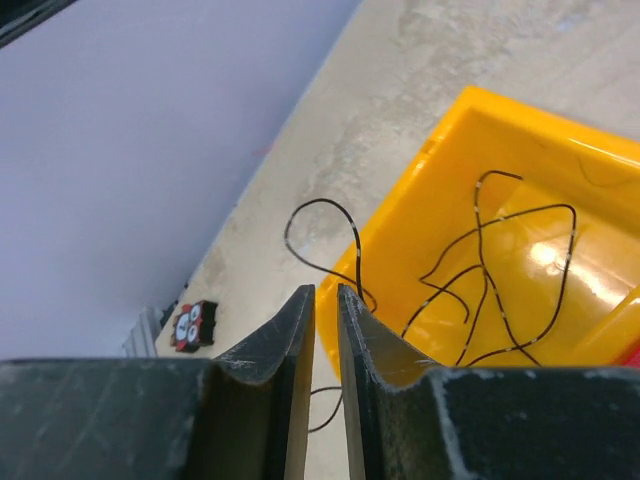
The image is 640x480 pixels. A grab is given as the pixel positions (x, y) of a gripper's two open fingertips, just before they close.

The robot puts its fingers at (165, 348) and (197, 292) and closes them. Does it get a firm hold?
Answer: No

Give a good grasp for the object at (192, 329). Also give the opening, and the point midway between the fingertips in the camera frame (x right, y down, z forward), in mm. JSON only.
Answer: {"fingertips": [[182, 357], [215, 294]], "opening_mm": 85, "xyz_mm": [-149, 92, 450]}

